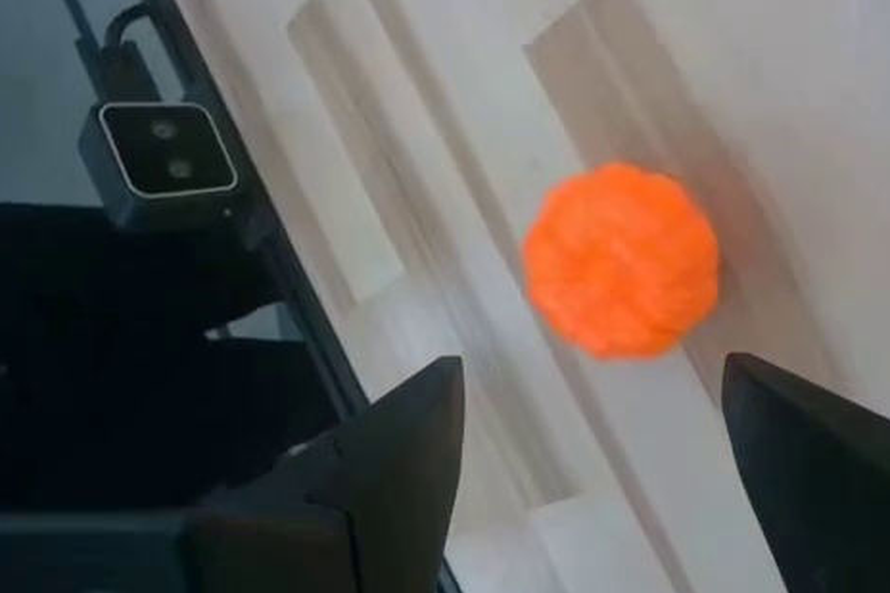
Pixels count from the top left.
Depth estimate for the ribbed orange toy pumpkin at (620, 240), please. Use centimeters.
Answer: 15.4 centimetres
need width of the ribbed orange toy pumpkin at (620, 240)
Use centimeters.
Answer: 4.8 centimetres
